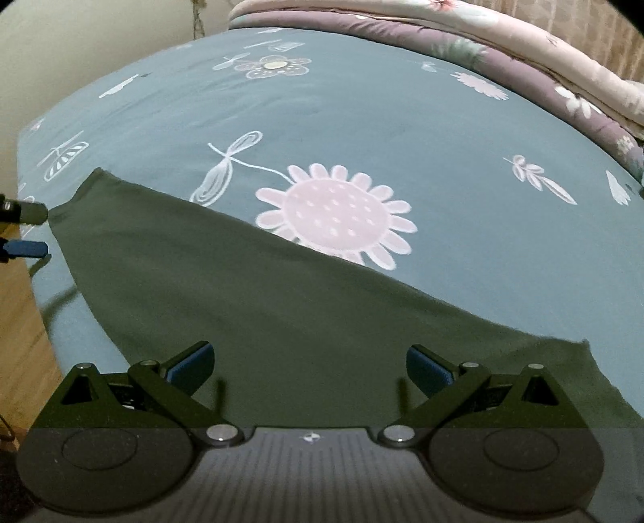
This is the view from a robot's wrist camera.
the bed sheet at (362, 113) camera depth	0.375 metres
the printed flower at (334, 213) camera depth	0.259 metres
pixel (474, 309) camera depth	0.205 metres
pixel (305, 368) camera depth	0.174 metres
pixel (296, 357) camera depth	0.179 metres
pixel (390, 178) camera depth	0.290 metres
